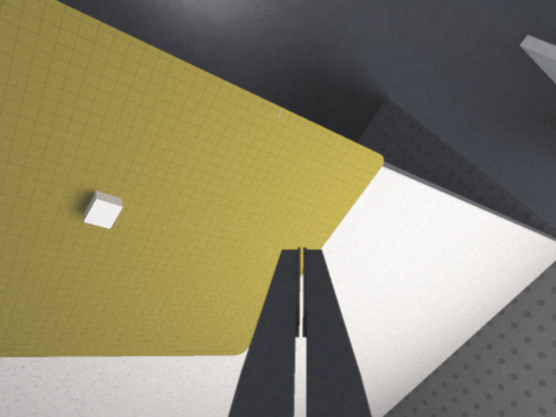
Moving straight along its axis, the tool tip reaches the level of the block after 20.4 centimetres.
In the pointing direction, the distance still to close between the jaws and the surface at <48, 291> is 18.9 centimetres.
To grasp the surface at <99, 154>, the jaws have to slide left.
I need to move sideways to line up with the block, and the move is 20.1 centimetres to the left.
